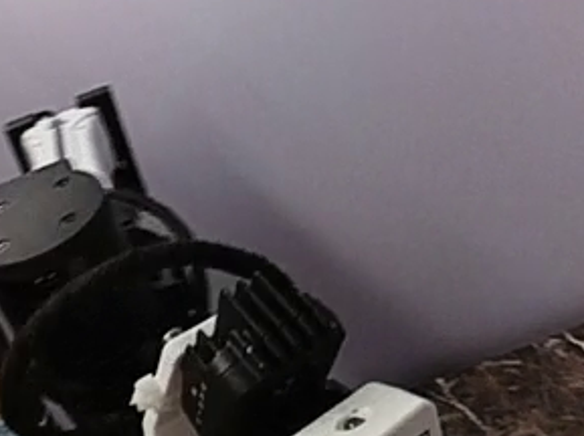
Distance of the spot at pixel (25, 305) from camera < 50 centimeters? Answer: Yes
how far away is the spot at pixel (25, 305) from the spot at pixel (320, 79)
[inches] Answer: 20 inches
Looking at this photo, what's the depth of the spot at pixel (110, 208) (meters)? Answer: 0.24 meters
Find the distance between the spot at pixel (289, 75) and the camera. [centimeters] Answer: 69 centimeters
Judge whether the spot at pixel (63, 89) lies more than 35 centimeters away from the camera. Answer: Yes
